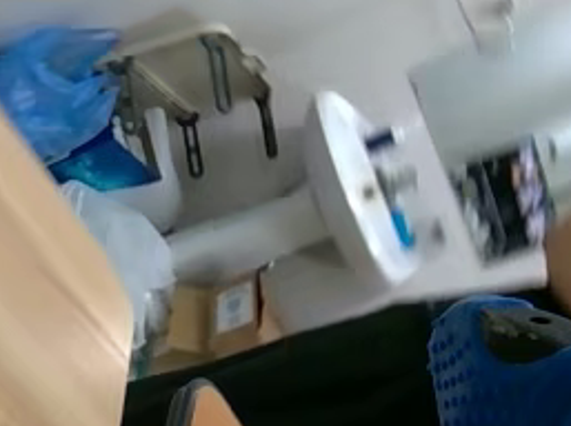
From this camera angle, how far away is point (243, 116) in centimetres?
261.3

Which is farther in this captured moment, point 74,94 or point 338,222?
point 338,222

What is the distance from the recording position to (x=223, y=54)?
6.990 ft

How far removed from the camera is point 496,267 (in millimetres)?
2550

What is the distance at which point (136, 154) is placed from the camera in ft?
7.400

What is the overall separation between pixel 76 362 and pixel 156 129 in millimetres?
1851

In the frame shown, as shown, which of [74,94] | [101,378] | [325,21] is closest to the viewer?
[101,378]

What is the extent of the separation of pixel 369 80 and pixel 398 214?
39.4cm

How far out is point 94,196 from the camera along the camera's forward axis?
2.270 meters

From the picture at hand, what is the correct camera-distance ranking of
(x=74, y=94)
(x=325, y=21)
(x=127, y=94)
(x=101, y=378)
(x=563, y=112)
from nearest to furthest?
(x=101, y=378), (x=74, y=94), (x=127, y=94), (x=325, y=21), (x=563, y=112)

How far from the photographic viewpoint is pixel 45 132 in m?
1.954

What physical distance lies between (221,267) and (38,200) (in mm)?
1865

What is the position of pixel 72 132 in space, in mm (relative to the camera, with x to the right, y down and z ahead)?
(-495, -189, 1993)

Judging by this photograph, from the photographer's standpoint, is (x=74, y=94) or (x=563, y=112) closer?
(x=74, y=94)

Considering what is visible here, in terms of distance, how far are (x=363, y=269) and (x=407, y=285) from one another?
286 millimetres

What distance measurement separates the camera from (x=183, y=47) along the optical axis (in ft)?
7.148

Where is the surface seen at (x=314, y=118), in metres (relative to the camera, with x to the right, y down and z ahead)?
(0.064, -0.231, 2.226)

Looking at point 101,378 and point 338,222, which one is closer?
point 101,378

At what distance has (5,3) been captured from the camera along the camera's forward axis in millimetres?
1863

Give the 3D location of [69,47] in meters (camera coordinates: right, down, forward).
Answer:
(-0.495, -0.380, 1.985)

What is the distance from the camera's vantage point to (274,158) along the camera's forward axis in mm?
2600

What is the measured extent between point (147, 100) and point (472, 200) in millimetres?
1014

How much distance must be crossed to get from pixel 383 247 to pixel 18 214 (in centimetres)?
179.4
